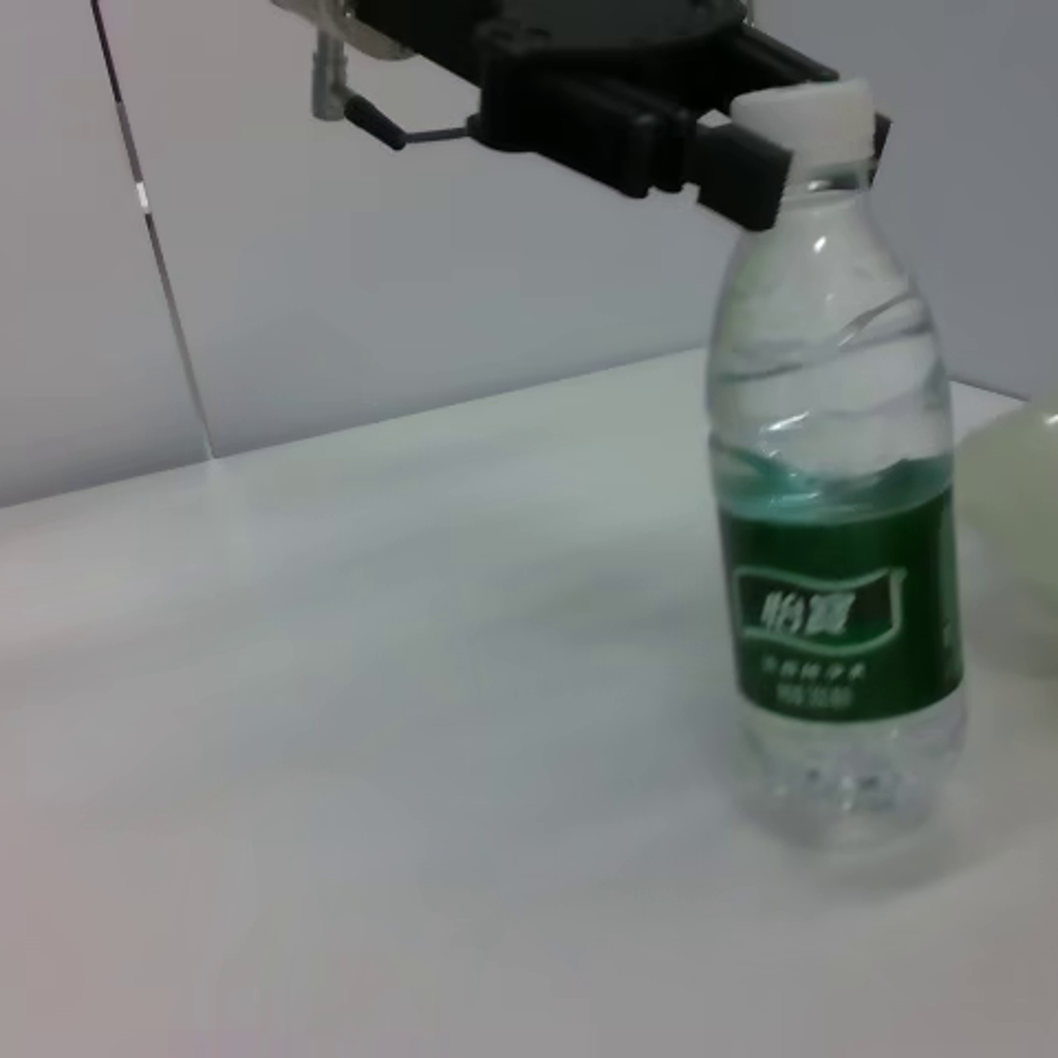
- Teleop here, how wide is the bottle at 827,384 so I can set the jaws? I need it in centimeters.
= 6.0
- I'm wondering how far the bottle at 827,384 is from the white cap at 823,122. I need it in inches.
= 2.4
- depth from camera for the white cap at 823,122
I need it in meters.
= 0.319
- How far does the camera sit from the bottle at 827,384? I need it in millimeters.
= 325
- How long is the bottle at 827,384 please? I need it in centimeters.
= 20.4
